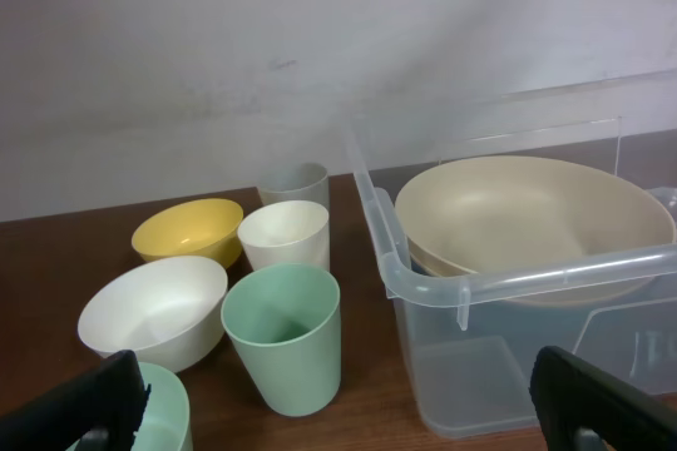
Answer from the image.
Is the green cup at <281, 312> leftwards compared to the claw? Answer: yes
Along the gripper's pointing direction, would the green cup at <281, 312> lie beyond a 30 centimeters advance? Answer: no
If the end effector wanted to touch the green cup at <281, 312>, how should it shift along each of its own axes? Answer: left: 4.4 centimeters, down: 11.4 centimeters, forward: 16.7 centimeters
